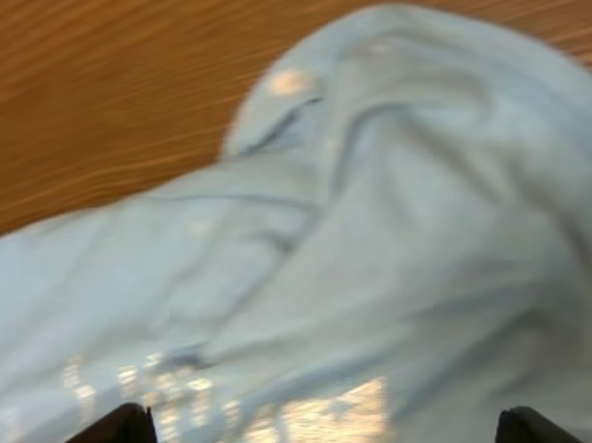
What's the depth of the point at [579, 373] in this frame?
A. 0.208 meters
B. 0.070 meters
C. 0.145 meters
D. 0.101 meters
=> A
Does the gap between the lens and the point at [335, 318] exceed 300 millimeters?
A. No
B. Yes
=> A
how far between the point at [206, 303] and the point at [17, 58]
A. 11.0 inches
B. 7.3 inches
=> B
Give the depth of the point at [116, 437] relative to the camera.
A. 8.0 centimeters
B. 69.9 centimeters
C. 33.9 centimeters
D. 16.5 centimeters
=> A
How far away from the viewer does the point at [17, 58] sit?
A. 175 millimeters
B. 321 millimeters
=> B
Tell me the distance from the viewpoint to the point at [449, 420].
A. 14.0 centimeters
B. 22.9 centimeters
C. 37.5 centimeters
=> B
